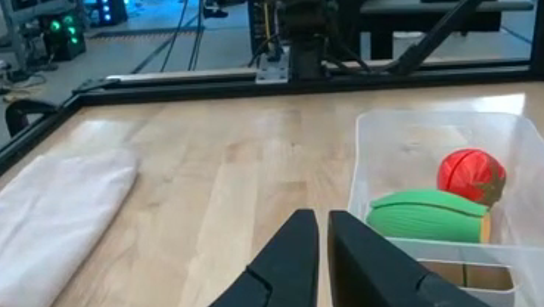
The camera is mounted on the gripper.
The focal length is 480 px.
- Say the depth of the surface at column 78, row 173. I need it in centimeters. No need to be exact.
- Roughly 50 cm.
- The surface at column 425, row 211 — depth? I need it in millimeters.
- Roughly 334 mm.
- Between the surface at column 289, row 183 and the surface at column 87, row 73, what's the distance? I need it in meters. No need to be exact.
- Roughly 3.57 m.
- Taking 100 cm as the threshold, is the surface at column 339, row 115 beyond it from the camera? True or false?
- False.
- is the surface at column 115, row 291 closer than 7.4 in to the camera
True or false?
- False.
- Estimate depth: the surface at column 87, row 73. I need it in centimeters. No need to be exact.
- Roughly 369 cm.
